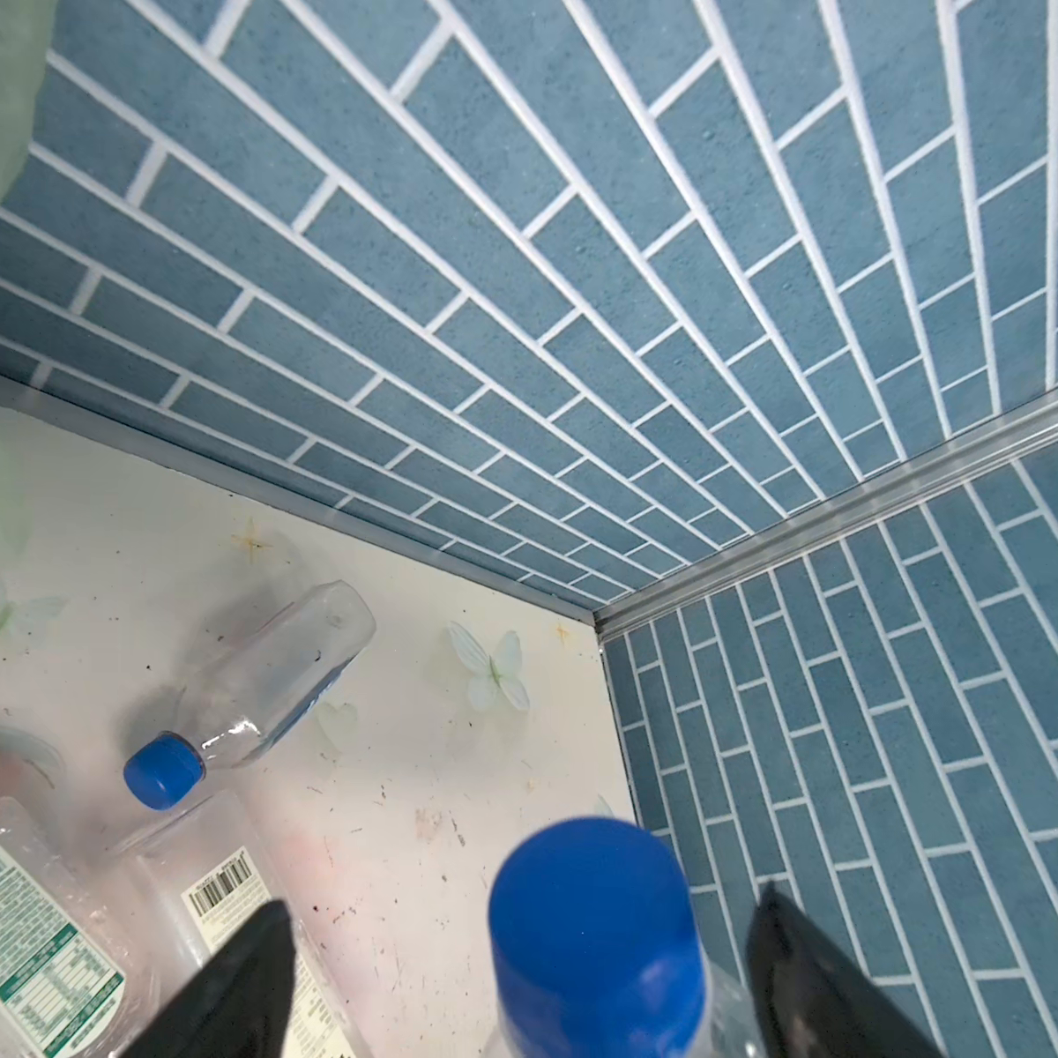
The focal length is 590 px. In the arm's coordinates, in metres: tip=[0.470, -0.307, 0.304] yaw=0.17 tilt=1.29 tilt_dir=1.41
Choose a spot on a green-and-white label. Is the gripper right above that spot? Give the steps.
Green-and-white label: pixel (3, 927)
Spot straight below the gripper: (513, 922)
Gap right in the picture ≈ -0.016 m
Gap up in the picture ≈ 0.025 m
Picture right, in the arm's axes = (cos(yaw), sin(yaw)) = (cos(0.17), sin(0.17)) = (0.986, 0.169)
Picture up, in the arm's axes = (-sin(yaw), cos(yaw)) = (-0.169, 0.986)
Move = gap right × picture right + gap up × picture up = -0.016 × (0.986, 0.169) + 0.025 × (-0.169, 0.986) = (-0.020, 0.022) m
New position = tip + move = (0.470, -0.307) + (-0.020, 0.022) = (0.450, -0.285) m
Distance to move = √((-0.020)² + 0.022²) = 0.030 m
Lined up (within 0.02 m)? 0.030 ≥ 0.02, so no
